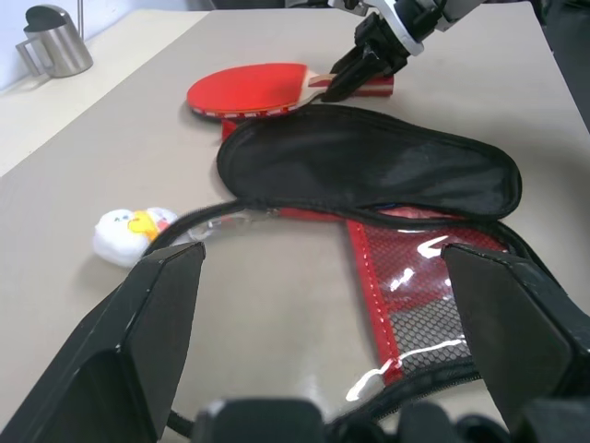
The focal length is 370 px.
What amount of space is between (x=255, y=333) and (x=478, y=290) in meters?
0.176

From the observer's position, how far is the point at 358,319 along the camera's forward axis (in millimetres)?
235

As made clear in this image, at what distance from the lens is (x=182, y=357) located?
8.4 cm

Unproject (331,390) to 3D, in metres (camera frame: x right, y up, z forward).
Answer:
(0.017, -0.098, 0.206)

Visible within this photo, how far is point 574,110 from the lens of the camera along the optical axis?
15.12 inches

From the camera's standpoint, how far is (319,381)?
0.211 m

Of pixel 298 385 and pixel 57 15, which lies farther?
pixel 57 15

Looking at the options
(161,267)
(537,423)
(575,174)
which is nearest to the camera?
(537,423)

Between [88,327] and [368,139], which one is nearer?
[88,327]

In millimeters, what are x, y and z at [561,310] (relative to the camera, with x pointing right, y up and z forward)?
(46, -16, 64)

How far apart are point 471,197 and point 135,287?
0.933 ft

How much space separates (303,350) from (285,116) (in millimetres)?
266

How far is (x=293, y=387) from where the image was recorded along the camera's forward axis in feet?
0.689

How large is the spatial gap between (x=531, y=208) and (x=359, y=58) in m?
0.215

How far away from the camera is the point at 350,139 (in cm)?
37.2

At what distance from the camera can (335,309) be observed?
9.54 inches

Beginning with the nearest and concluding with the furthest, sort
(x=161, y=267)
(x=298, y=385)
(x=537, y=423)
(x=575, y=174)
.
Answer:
(x=537, y=423) < (x=161, y=267) < (x=298, y=385) < (x=575, y=174)

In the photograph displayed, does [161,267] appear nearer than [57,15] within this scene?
Yes

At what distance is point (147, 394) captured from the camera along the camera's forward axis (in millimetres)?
65

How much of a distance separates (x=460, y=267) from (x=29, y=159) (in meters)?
0.499

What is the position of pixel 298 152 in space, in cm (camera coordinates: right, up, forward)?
(-0.2, 6.5, 36.1)

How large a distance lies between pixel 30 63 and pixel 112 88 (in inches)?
9.31

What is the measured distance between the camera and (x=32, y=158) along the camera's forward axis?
42.7 cm
